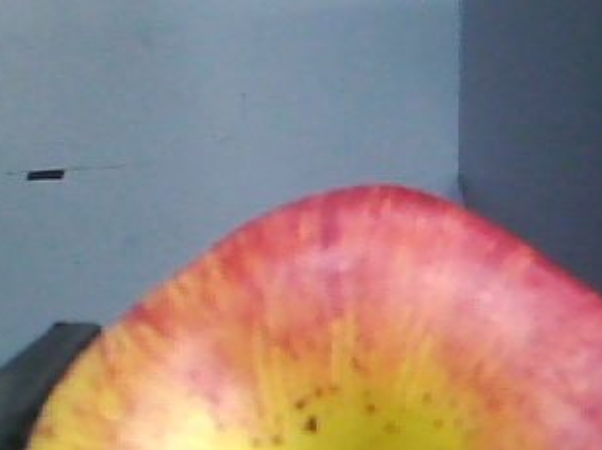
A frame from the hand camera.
The spot at column 410, row 251 has a depth from the camera of 0.1m.
The scene depth at the spot at column 435, row 76 is 1.8m.
Looking through the camera, the spot at column 288, row 57 is about 1.9m away.
Along the camera's viewing axis, the spot at column 160, row 103 is 1.8m out.
Measured point to point, the spot at column 160, row 103 and the spot at column 183, row 216 are 0.3m apart.
From the viewpoint of this photo, the spot at column 410, row 160 is 1.7m away.
Measured in 3D, the distance from the spot at column 410, row 160 to the spot at column 226, row 82 is 0.4m.
Seen from the camera, the spot at column 226, row 82 lies at a depth of 1.9m.
